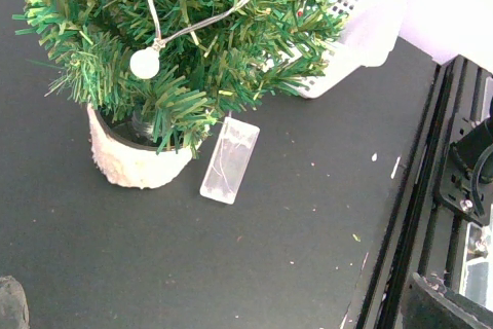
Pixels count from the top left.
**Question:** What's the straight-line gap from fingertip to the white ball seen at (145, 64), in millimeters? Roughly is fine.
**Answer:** 147

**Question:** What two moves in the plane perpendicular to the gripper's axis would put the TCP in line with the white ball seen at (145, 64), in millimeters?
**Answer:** left 38, up 26

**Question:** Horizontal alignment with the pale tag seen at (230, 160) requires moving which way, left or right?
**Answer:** right

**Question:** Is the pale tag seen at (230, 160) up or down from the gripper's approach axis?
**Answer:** down

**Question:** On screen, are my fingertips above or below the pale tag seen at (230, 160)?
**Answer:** below

